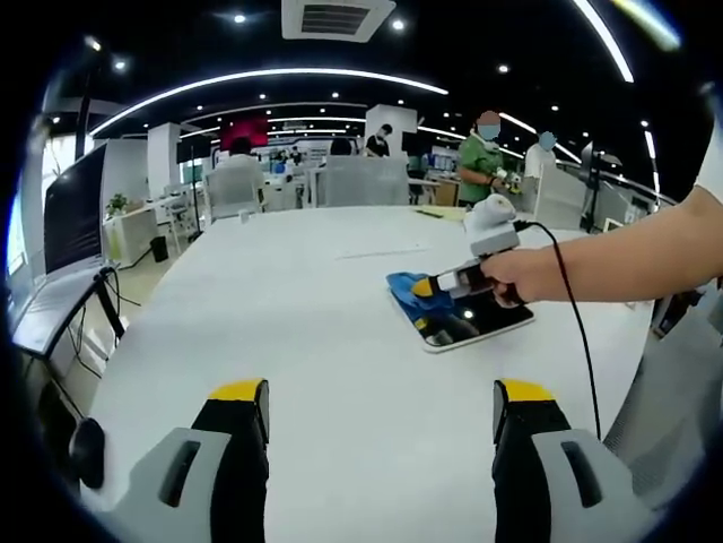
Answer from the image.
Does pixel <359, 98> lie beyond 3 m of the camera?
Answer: yes
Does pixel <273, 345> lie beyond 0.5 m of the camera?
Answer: no
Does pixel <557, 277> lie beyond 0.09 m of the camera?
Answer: yes
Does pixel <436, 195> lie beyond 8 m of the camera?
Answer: no
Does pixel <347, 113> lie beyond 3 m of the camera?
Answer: yes
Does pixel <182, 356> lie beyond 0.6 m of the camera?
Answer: no
